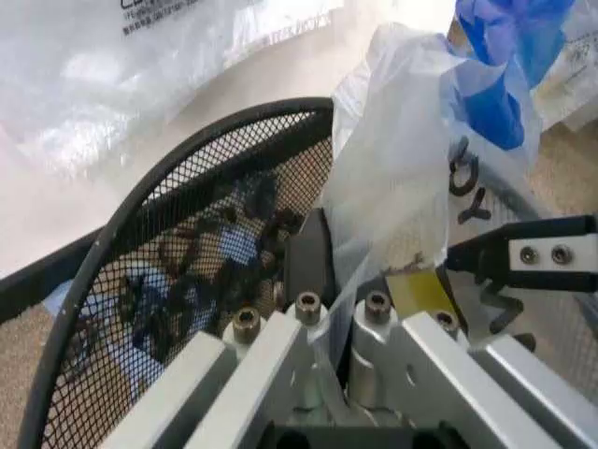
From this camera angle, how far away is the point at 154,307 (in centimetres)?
39.0

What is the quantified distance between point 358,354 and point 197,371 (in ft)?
0.159

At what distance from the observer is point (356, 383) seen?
0.312ft

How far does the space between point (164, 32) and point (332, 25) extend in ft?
0.860

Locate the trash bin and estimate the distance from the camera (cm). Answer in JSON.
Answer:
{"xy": [140, 234], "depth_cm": 43.5}

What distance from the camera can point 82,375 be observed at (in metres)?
0.366

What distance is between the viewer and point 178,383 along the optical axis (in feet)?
0.211

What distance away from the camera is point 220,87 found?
390 millimetres

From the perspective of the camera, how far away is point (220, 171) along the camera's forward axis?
465 mm

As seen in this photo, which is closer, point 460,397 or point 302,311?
point 460,397

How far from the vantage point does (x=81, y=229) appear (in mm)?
389

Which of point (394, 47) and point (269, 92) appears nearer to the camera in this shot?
point (394, 47)

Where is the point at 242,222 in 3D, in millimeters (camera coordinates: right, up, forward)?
(-84, 5, 467)

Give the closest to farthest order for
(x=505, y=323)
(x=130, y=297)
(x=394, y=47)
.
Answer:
(x=394, y=47), (x=505, y=323), (x=130, y=297)

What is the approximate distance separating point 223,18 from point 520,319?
11.50 inches

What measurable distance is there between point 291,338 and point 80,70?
23.1 centimetres

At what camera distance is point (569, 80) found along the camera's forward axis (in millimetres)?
515

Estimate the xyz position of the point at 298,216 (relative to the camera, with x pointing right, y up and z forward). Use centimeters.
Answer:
(0.2, 1.1, 47.5)
